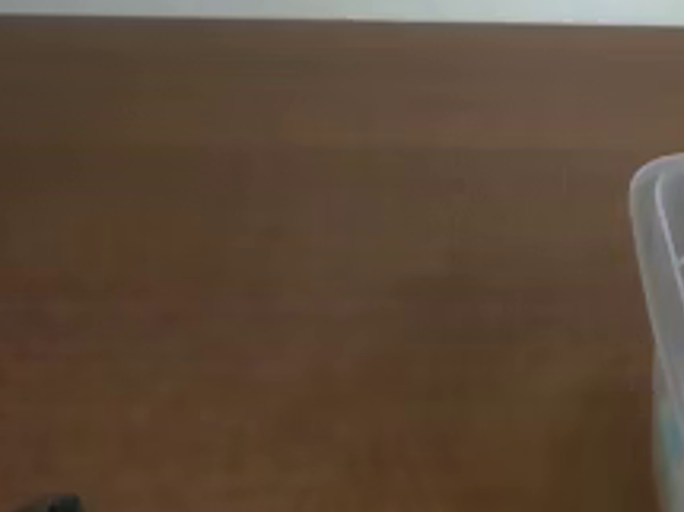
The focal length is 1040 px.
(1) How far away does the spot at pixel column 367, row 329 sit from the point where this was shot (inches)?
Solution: Seen from the camera, the spot at pixel column 367, row 329 lies at a depth of 15.5 inches.
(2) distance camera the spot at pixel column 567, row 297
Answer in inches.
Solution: In this image, the depth of the spot at pixel column 567, row 297 is roughly 15.6 inches.
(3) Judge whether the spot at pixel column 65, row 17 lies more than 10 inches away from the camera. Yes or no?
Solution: yes
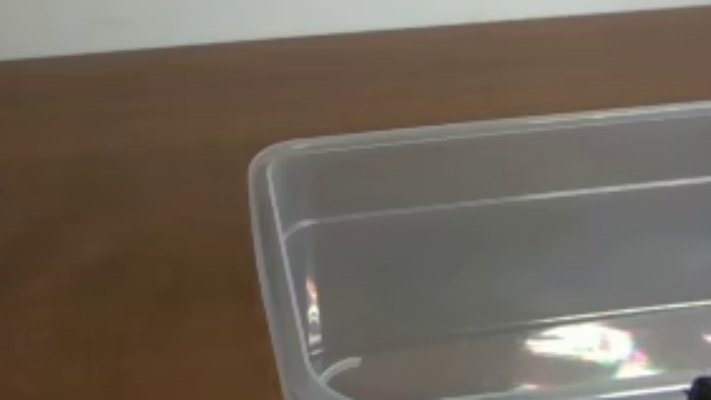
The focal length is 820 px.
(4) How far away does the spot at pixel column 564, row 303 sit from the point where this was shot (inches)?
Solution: Seen from the camera, the spot at pixel column 564, row 303 lies at a depth of 14.6 inches.
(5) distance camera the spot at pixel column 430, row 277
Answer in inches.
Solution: In this image, the depth of the spot at pixel column 430, row 277 is roughly 13.6 inches.
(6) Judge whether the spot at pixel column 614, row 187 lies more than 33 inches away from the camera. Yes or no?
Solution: no
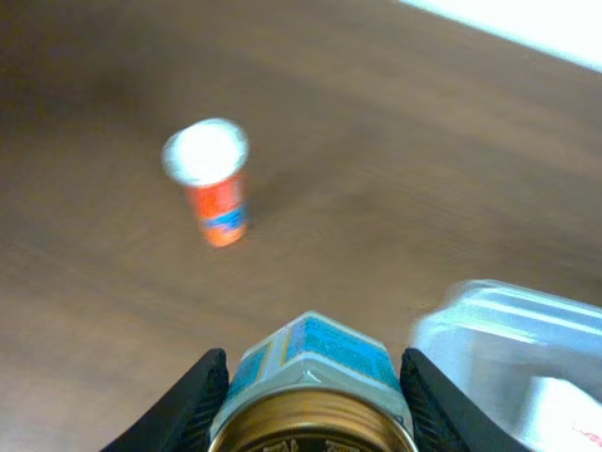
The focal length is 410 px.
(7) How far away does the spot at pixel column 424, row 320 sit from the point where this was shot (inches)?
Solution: Seen from the camera, the spot at pixel column 424, row 320 lies at a depth of 13.4 inches.
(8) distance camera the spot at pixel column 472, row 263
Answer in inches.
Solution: In this image, the depth of the spot at pixel column 472, row 263 is roughly 14.2 inches.
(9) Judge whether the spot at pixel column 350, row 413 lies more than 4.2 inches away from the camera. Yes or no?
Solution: no
